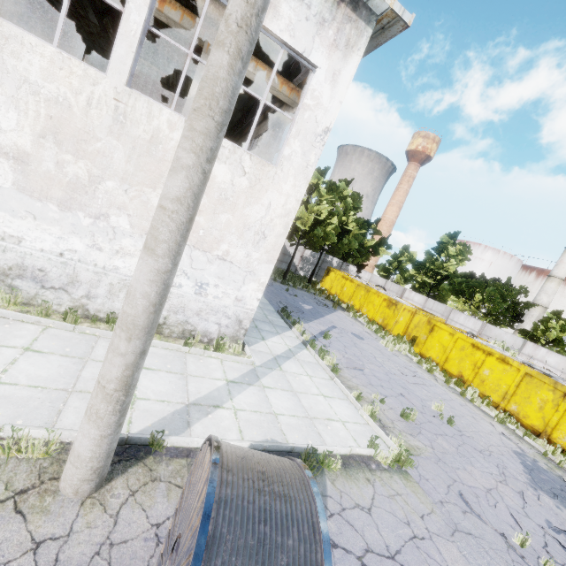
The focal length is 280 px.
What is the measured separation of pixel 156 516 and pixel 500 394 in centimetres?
1666

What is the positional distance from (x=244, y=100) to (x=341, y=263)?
77.9 feet

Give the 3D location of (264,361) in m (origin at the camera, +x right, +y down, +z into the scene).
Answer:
(-0.57, 2.46, 8.88)

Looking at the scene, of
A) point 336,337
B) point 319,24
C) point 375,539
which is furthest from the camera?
point 336,337

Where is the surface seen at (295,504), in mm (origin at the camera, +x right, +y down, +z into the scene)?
(94, 1630, 2082)

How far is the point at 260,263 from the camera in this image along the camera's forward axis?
8195 mm

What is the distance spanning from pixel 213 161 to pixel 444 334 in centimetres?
1876

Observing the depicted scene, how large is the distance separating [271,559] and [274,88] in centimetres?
1142

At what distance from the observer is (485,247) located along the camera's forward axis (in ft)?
180

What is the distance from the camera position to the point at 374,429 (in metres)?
7.60

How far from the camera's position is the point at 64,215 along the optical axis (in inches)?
247

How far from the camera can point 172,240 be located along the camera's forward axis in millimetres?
2928

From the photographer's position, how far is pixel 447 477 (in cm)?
693

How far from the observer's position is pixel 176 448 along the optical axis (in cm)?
459

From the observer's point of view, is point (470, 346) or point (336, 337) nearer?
point (336, 337)

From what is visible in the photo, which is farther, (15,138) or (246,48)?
(15,138)

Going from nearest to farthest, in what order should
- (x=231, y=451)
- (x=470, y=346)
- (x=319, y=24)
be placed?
(x=231, y=451)
(x=319, y=24)
(x=470, y=346)

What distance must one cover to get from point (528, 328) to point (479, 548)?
52253 millimetres

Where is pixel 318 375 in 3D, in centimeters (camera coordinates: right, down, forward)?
(120, 310, 951)

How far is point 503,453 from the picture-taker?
9.61m

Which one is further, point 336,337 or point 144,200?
point 336,337

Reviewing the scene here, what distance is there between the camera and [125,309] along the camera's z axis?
304cm

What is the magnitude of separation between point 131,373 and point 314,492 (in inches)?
89.3
